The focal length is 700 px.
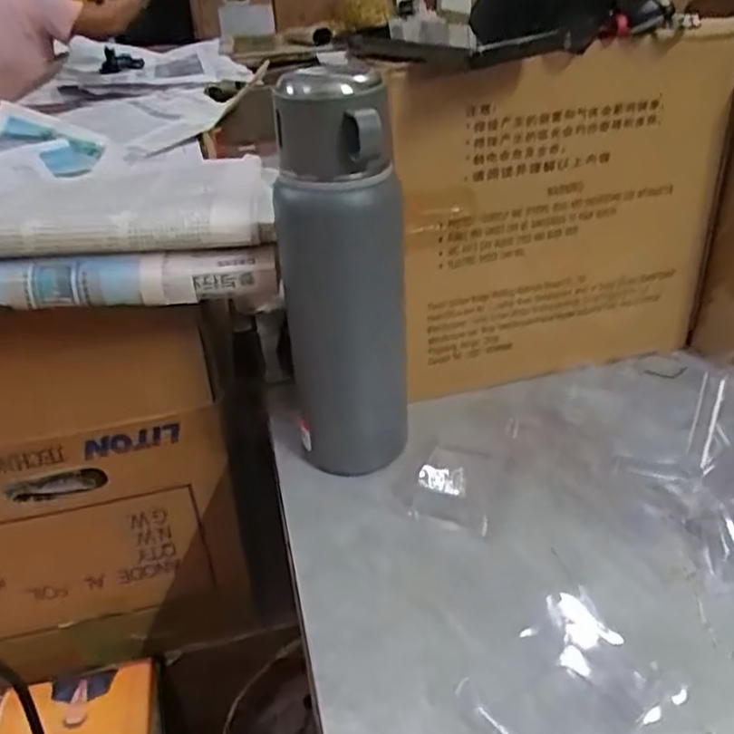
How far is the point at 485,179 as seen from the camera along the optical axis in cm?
52.3

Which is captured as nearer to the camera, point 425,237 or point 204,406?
point 425,237

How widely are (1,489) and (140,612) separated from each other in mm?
214

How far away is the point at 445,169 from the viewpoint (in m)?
0.51

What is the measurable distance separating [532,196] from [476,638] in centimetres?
32.7

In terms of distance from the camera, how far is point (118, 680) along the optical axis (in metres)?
0.71

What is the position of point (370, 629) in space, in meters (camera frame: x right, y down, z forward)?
(0.002, 0.154, 0.408)

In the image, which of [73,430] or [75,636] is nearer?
[73,430]

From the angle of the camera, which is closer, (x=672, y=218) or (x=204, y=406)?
(x=672, y=218)

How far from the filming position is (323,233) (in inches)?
17.97

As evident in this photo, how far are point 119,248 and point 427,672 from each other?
0.34 metres

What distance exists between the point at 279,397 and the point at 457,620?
0.28m

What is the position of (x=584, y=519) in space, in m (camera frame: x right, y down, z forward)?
(0.145, 0.102, 0.464)

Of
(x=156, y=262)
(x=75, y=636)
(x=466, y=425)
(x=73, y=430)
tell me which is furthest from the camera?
(x=75, y=636)

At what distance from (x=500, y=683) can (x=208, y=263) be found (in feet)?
1.08

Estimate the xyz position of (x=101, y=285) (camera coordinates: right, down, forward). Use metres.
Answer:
(-0.182, -0.056, 0.478)

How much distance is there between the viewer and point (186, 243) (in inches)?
19.11

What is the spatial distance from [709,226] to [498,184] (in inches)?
8.02

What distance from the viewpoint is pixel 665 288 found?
2.023 ft

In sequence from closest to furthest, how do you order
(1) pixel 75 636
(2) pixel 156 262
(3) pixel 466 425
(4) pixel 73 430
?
1. (2) pixel 156 262
2. (3) pixel 466 425
3. (4) pixel 73 430
4. (1) pixel 75 636

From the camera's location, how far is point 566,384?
2.003 ft

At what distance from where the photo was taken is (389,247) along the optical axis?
439 mm

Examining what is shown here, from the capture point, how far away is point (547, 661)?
38.0cm
